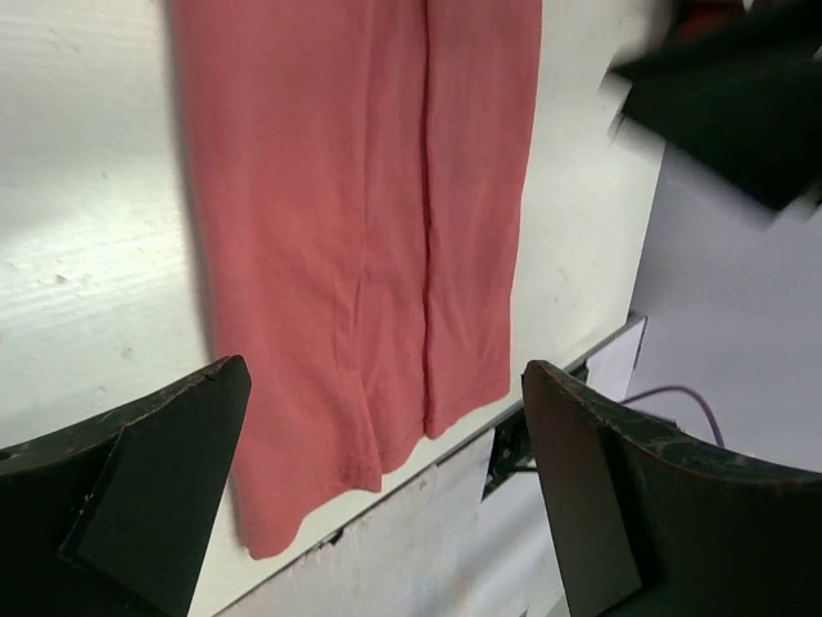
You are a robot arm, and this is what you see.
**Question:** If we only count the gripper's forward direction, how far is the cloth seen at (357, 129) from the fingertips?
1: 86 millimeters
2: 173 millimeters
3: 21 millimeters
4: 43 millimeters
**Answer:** 2

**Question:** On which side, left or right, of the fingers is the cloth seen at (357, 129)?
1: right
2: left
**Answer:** 2

